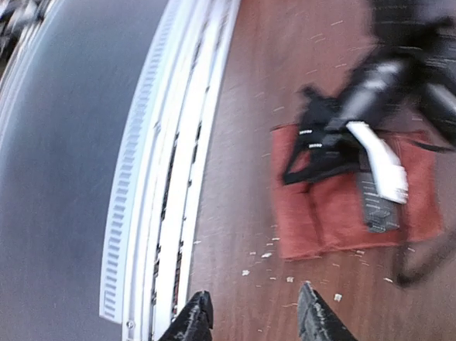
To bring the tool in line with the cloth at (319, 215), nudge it right.
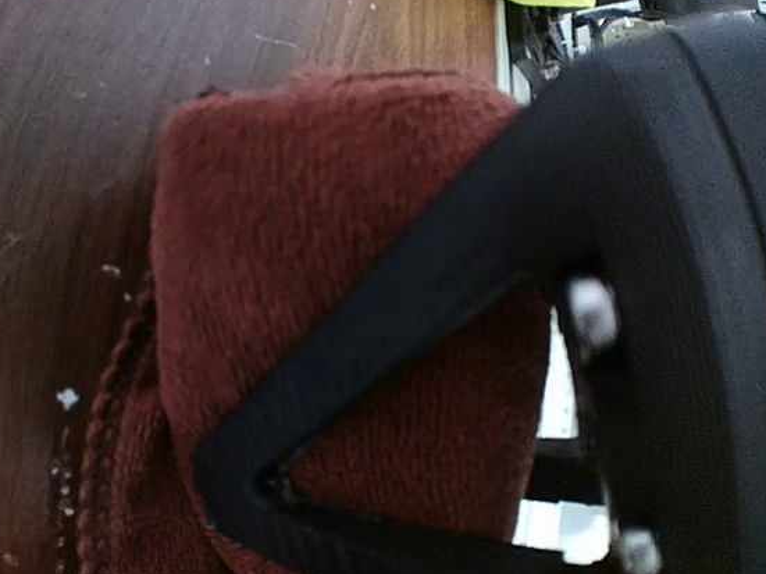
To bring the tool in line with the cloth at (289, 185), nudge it left.
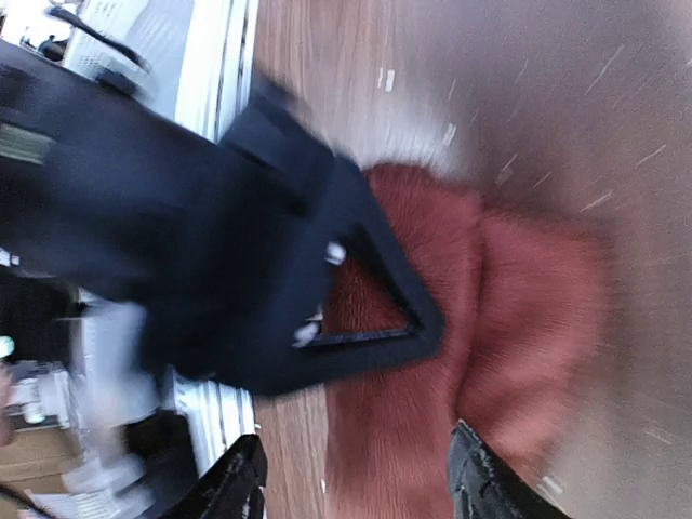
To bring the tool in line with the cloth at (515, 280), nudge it right.
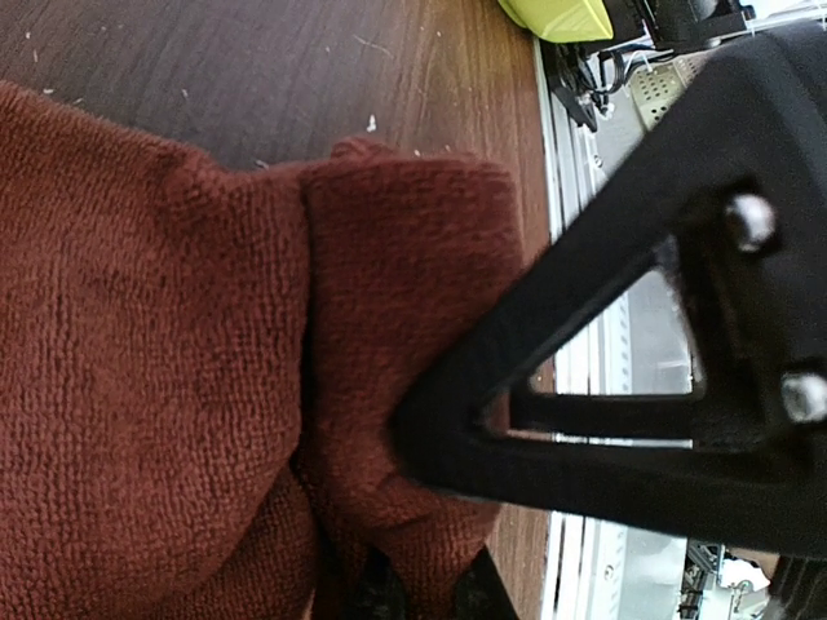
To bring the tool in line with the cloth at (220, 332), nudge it left.
